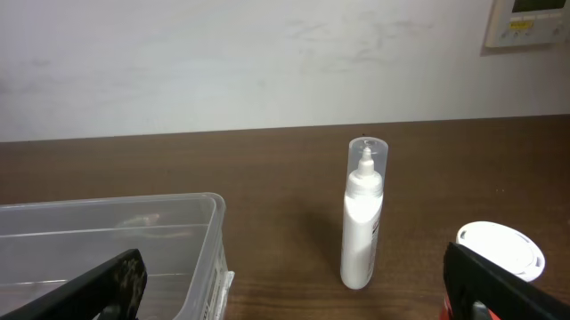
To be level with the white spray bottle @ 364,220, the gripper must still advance 11 cm.
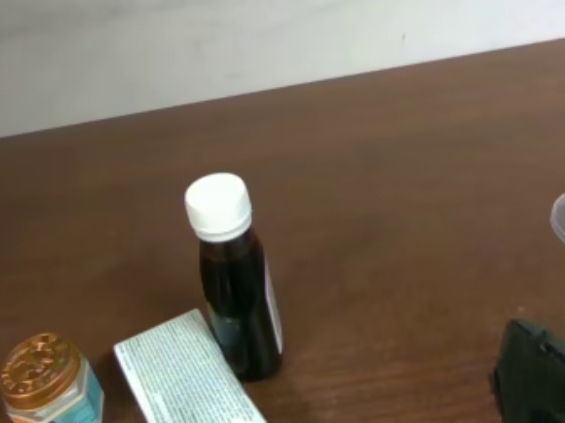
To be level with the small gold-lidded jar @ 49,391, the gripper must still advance 11 cm.
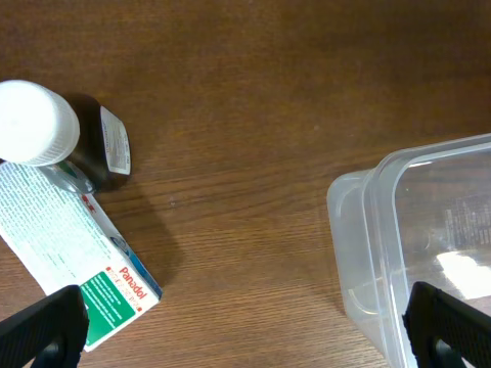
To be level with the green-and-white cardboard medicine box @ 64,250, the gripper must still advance 8 cm.
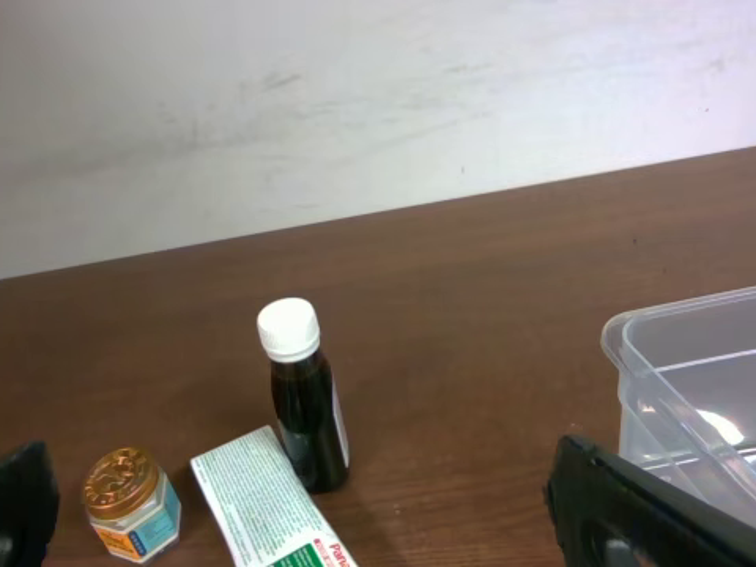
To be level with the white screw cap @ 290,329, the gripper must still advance 14 cm.
